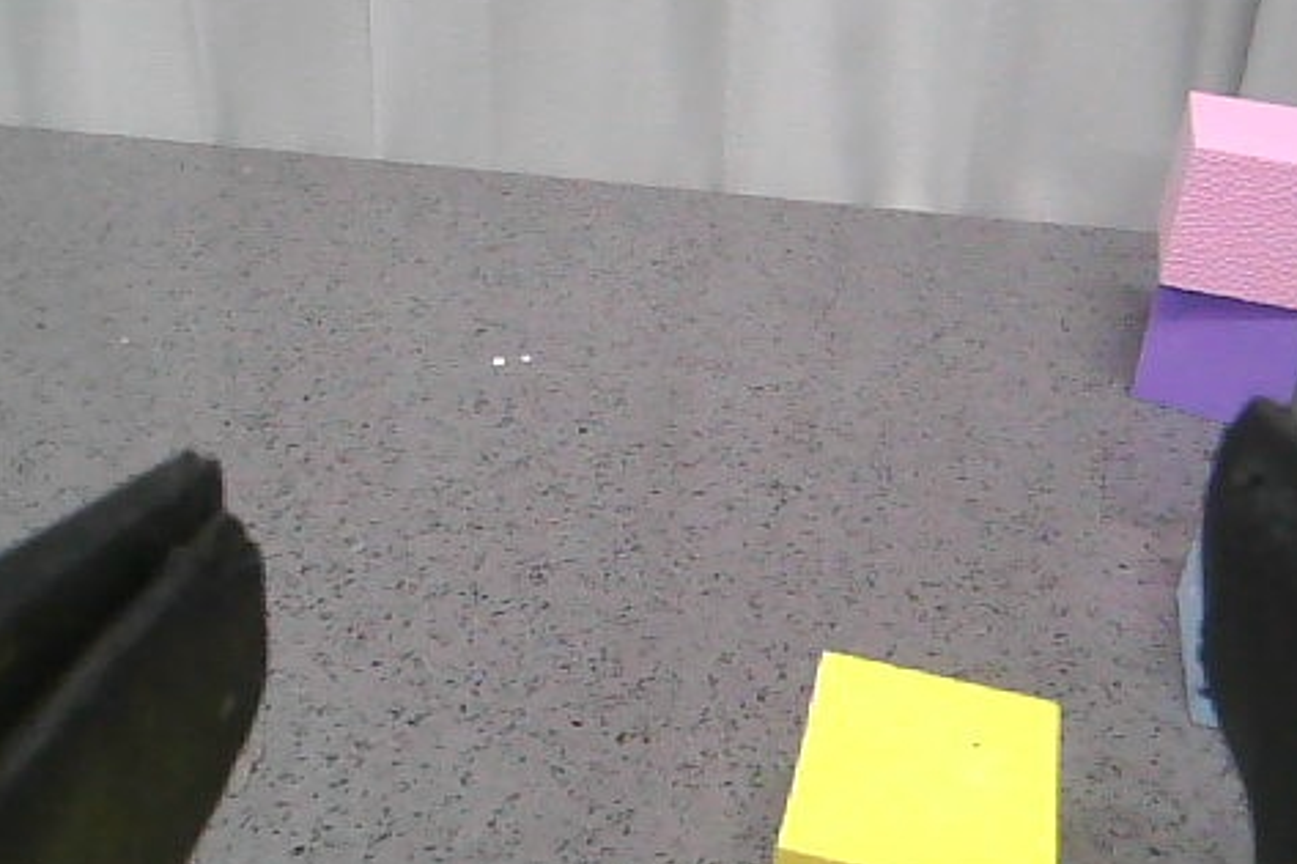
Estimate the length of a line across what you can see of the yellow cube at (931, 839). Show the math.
Actual span: about 6.0 cm
Edges: (781, 818), (1058, 857)
Span in the image = sqrt((1058 - 781)^2 + (857 - 818)^2) = 280 px
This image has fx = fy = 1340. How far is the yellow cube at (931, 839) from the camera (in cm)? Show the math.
Depth = focal length * actual span / span in the image = 1340 * 6.0 / 280 = 28.7 cm
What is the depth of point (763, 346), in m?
0.582
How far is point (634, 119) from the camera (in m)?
0.702
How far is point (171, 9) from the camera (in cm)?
68.5
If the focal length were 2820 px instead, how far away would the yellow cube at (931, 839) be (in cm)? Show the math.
Depth = focal length * actual span / span in the image = 2820 * 6.0 / 280 = 60.4 cm
